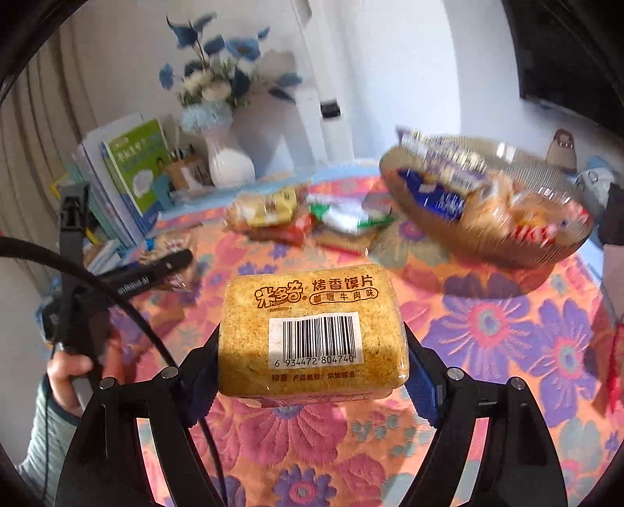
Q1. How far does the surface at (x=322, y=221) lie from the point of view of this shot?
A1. About 285 millimeters from the camera.

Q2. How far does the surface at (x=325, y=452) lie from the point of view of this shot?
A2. About 121 millimeters from the camera.

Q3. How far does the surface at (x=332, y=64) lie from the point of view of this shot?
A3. About 335 millimeters from the camera.

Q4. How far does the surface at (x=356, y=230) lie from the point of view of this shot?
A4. About 240 millimeters from the camera.

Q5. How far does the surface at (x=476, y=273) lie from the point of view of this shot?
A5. About 187 millimeters from the camera.

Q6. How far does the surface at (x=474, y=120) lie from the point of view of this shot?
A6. About 337 millimeters from the camera.

